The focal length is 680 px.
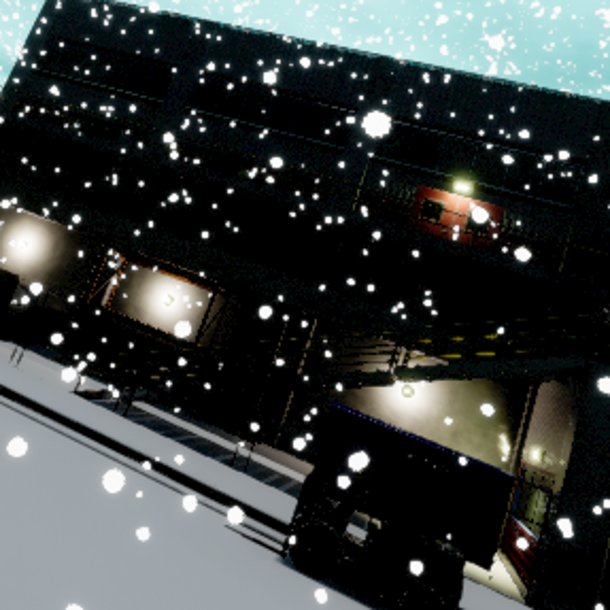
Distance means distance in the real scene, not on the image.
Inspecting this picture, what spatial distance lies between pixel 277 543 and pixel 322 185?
15829mm

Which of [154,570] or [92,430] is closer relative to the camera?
[154,570]

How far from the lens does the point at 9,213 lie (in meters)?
27.6

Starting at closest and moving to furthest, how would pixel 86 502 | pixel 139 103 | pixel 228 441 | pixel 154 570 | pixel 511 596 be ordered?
pixel 154 570, pixel 86 502, pixel 511 596, pixel 228 441, pixel 139 103

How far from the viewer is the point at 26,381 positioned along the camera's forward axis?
633 inches

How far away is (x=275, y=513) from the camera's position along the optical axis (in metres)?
13.5

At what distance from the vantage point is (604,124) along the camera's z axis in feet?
80.7

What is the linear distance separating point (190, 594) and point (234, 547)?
9.09 feet

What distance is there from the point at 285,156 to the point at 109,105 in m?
8.31

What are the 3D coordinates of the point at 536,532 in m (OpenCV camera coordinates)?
(5.44, 5.21, 19.31)

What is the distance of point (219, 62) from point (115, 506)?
21.1m

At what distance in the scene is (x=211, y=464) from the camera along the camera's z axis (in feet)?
51.9

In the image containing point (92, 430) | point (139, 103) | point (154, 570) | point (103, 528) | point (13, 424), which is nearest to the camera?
point (154, 570)

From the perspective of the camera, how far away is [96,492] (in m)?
11.0

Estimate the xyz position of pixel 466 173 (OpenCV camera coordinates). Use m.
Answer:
(5.74, -4.97, 25.36)

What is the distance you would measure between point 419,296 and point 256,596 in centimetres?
1501

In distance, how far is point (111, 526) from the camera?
9753 millimetres

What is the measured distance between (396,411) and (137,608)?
17527 millimetres

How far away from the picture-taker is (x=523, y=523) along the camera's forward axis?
21.2 metres

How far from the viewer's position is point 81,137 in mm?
24057

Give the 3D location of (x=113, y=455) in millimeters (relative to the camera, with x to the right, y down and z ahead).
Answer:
(-3720, 2756, 13478)

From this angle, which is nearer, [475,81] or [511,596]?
[511,596]

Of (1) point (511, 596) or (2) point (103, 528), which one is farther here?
(1) point (511, 596)
